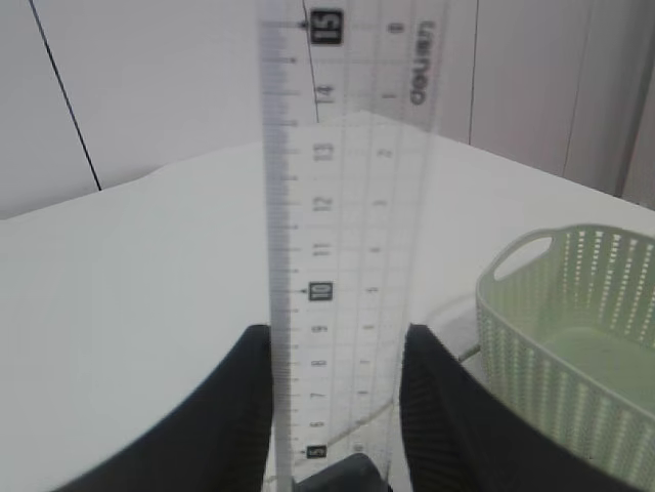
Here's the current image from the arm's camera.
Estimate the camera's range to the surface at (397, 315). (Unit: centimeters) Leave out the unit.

11.2

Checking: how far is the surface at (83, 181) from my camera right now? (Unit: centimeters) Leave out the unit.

74.8

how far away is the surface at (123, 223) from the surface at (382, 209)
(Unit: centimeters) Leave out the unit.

62.2

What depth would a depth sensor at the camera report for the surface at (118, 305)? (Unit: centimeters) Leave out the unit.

50.9

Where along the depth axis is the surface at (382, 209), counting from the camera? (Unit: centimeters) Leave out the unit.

9.9

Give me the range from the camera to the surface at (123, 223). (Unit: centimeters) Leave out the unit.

65.7

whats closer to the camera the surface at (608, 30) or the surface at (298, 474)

surface at (298, 474)

